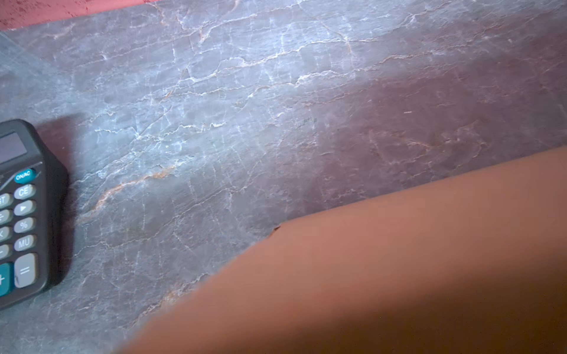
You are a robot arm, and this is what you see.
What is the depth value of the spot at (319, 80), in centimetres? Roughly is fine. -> Estimated at 19 cm.
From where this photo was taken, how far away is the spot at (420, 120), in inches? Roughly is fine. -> Around 6 in.
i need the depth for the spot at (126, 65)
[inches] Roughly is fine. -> That's 10 in.
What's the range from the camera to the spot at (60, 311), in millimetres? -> Its depth is about 160 mm.
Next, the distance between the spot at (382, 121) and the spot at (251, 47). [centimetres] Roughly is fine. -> 16 cm or so.
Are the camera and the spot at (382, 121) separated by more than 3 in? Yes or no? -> yes
